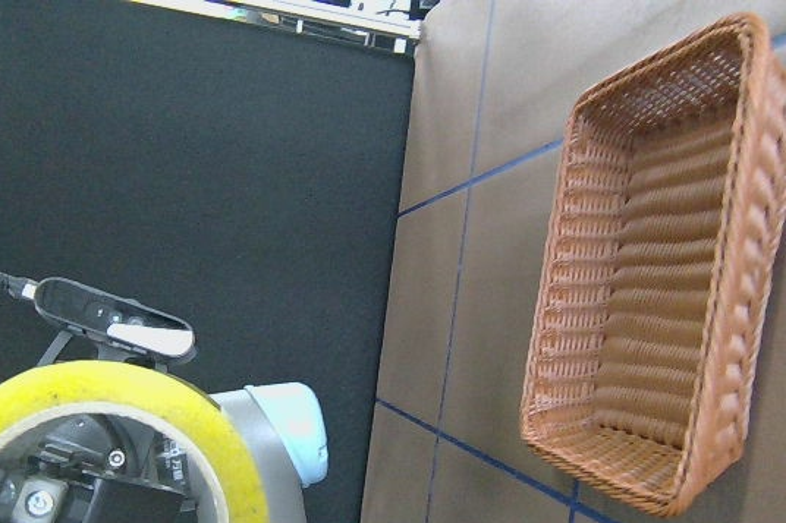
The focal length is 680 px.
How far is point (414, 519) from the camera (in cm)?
116.2
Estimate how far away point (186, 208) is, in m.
1.379
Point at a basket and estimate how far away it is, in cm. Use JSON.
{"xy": [638, 265], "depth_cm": 61.8}
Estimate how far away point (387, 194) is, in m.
1.456
